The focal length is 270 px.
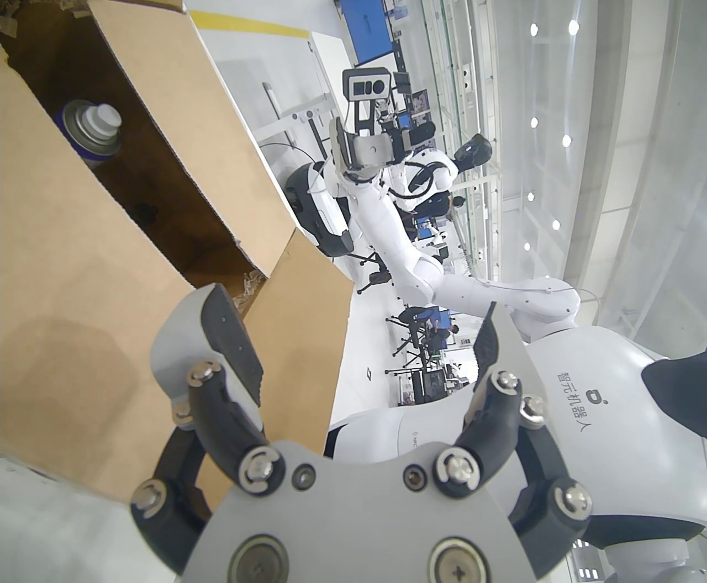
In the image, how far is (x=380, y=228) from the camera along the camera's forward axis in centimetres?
53.2

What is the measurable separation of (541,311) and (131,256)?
591 mm

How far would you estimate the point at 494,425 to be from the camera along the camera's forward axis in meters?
0.07

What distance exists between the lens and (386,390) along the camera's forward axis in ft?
11.56

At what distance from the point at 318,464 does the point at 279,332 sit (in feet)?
0.64

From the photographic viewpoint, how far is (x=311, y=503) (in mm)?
58

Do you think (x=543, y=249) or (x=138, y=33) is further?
(x=543, y=249)

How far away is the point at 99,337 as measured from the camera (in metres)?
0.12

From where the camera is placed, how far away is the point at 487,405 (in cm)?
7.2

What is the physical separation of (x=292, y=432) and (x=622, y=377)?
42.5 cm

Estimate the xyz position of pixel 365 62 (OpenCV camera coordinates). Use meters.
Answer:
(0.105, -5.101, 5.639)

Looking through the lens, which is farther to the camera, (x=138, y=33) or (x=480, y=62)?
(x=480, y=62)

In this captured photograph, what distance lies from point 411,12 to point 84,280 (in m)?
8.18

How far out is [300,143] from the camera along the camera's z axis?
242.6 centimetres

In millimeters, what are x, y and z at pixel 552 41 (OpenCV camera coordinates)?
(3902, -5133, 4829)

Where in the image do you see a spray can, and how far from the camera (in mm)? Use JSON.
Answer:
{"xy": [91, 127], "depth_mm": 176}

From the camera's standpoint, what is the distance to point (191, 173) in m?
0.20

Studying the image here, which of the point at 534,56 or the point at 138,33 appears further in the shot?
the point at 534,56
